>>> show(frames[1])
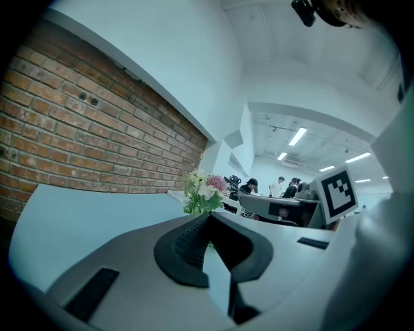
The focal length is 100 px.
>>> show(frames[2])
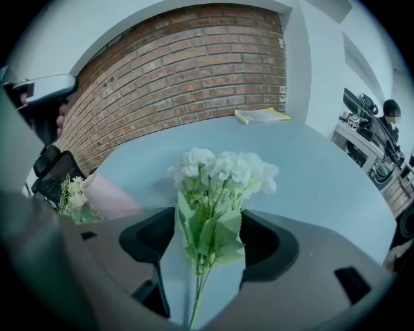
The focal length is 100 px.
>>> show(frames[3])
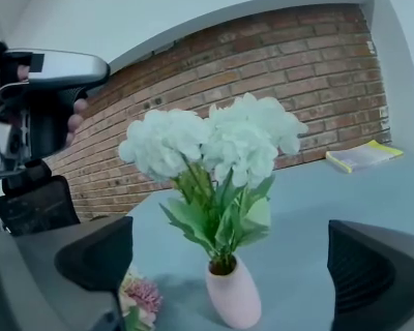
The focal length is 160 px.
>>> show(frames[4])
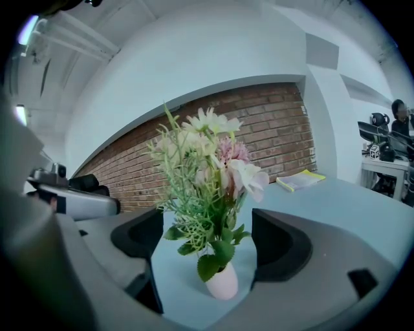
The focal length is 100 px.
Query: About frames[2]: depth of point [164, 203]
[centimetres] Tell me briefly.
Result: Roughly 19 centimetres from the viewpoint.
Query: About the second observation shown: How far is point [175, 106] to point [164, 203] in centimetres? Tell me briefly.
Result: About 53 centimetres, straight-line.
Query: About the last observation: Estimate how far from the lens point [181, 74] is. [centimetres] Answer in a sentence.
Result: The camera is 49 centimetres from point [181, 74].
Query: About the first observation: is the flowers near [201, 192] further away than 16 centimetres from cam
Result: Yes.
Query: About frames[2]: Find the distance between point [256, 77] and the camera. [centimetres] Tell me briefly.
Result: Approximately 41 centimetres.
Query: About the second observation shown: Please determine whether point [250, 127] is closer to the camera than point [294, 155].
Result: No.
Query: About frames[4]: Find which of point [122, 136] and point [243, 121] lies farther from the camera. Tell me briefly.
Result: Point [122, 136].
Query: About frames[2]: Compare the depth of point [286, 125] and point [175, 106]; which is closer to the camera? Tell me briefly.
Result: Looks like point [286, 125].
